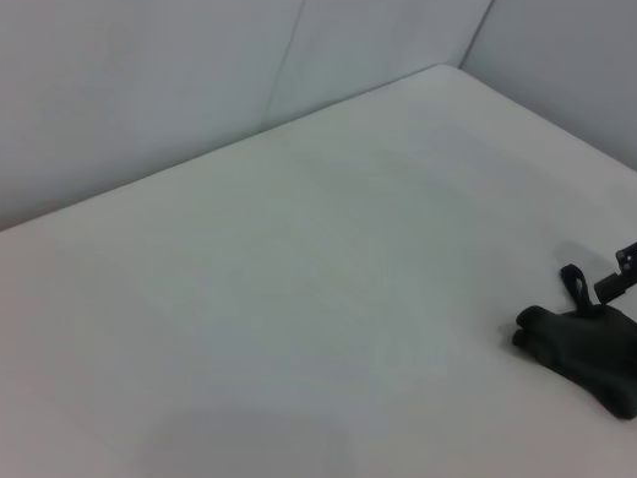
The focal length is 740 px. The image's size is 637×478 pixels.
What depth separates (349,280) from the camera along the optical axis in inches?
19.42

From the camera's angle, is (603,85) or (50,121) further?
(603,85)

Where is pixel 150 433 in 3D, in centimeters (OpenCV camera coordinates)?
(-7.9, 9.2, 34.7)

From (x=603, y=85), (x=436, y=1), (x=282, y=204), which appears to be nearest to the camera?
(x=282, y=204)

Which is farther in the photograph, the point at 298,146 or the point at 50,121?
the point at 298,146

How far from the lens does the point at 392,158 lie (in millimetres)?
647

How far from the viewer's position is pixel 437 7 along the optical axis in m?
0.74

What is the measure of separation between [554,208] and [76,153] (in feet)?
1.40

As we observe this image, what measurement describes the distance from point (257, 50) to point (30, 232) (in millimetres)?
209

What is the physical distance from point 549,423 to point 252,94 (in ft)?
1.01

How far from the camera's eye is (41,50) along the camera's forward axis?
0.38m

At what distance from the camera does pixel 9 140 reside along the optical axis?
39.4 centimetres

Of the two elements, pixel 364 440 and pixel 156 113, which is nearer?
pixel 364 440

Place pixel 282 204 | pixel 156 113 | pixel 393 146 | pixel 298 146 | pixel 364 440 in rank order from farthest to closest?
pixel 393 146 → pixel 298 146 → pixel 282 204 → pixel 156 113 → pixel 364 440

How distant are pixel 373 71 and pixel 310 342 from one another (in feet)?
1.18

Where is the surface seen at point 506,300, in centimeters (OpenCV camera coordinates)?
(13.4, 4.4, 53.9)

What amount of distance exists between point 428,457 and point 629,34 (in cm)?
56.9

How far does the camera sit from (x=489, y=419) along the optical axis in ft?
1.44

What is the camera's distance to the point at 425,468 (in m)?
0.39

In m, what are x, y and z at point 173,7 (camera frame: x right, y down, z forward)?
(-0.084, -0.133, 0.434)

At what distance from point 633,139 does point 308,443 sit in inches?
23.50

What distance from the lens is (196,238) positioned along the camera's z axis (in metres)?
0.47

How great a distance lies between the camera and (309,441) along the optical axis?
377mm
